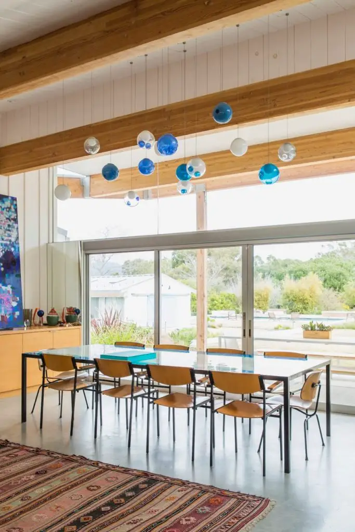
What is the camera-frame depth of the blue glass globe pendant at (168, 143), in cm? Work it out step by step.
Edges: (167, 133), (167, 156)
Actual size across the line of sight ≈ 20.5 cm
Size in pixels = 156 - 133 = 23 px
Focal length ≈ 510 px
Depth = focal length × actual size / size in pixels = 510 × 20.5 / 23 = 454.6 cm
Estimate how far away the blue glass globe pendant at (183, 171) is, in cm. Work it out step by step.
Edges: (181, 164), (187, 181)
Actual size across the line of sight ≈ 18.0 cm
Size in pixels = √((187 - 181)² + (181 - 164)²) = 18 px
Depth = focal length × actual size / size in pixels = 510 × 18.0 / 18 = 510.0 cm
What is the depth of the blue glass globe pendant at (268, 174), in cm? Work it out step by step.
Edges: (258, 173), (279, 173)
Actual size across the line of sight ≈ 19.3 cm
Size in pixels = 279 - 258 = 21 px
Depth = focal length × actual size / size in pixels = 510 × 19.3 / 21 = 468.7 cm
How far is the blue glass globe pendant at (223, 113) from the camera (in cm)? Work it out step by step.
Edges: (222, 102), (222, 124)
Actual size across the line of sight ≈ 18.9 cm
Size in pixels = 124 - 102 = 22 px
Depth = focal length × actual size / size in pixels = 510 × 18.9 / 22 = 438.1 cm
